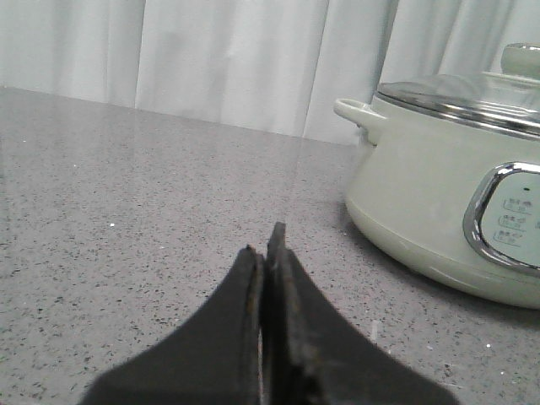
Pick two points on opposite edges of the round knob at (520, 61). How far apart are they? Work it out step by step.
Physical size ≈ 2.7 cm
Edge pixels: (520, 43), (520, 76)
Size in the image = 76 - 43 = 33 px
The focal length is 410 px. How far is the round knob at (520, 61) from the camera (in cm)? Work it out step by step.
Depth = focal length × physical size / size in the image = 410 × 2.7 / 33 = 33.5 cm
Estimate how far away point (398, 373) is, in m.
0.062
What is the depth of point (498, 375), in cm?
24.1
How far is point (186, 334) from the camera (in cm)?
7.2
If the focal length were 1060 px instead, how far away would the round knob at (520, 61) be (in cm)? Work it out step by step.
Depth = focal length × physical size / size in the image = 1060 × 2.7 / 33 = 86.7 cm
